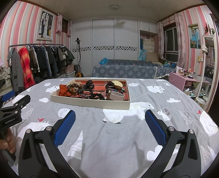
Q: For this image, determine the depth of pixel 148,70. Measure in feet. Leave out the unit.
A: 5.0
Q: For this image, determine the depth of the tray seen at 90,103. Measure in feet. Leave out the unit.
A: 0.9
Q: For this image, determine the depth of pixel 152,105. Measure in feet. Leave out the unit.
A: 0.9
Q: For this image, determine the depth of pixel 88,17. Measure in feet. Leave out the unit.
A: 8.5
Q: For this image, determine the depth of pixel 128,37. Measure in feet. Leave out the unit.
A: 9.9
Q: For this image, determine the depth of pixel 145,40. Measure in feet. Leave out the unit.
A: 10.0
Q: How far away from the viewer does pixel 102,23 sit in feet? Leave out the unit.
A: 9.2
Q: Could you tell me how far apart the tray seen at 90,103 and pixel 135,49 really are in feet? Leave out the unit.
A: 11.6
